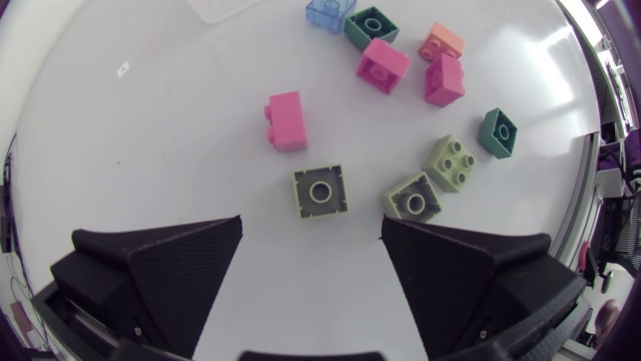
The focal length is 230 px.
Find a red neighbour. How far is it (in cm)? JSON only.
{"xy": [287, 119], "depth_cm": 13.3}
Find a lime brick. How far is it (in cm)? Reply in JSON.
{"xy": [321, 191], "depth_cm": 14.2}
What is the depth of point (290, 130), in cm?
13.2
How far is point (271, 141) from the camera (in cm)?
13.8
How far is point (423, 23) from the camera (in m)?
0.174
